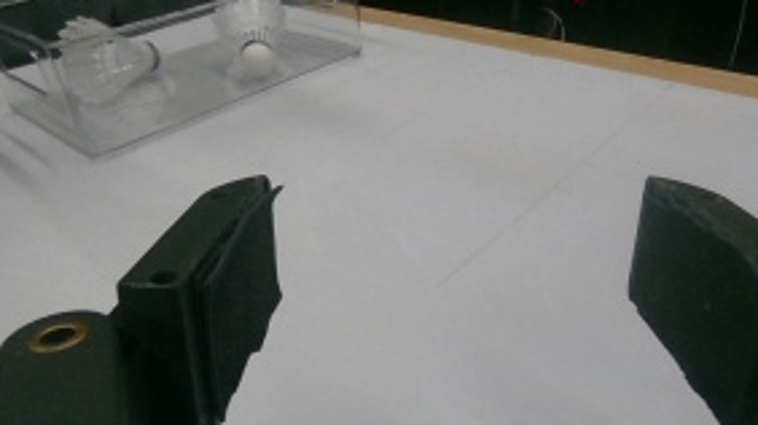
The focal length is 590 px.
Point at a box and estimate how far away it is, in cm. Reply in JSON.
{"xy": [124, 52], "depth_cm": 35.7}
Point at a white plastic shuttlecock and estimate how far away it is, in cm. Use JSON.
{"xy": [248, 17], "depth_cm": 41.5}
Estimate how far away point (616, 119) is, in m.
0.382
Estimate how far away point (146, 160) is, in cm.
37.0
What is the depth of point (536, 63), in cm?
47.7
